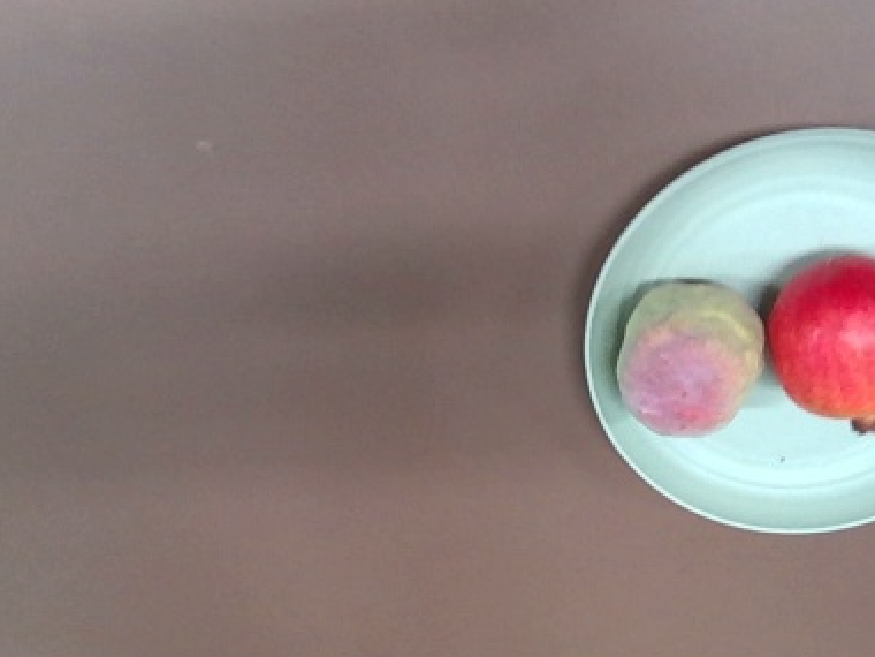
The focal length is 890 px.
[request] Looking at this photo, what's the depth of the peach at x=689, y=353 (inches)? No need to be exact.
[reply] In camera coordinates, the peach at x=689, y=353 has a depth of 17 inches.
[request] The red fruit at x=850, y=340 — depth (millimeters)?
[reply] Looking through the camera, the red fruit at x=850, y=340 is about 413 millimeters away.
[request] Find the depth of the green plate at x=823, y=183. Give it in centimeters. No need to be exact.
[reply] The green plate at x=823, y=183 is at a depth of 44 centimeters.
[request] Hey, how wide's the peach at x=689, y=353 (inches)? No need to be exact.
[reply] To grasp the peach at x=689, y=353, the gripper must open about 3 inches.
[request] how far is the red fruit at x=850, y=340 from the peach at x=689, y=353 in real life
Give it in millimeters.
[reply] From the peach at x=689, y=353 to the red fruit at x=850, y=340 it is 75 millimeters.
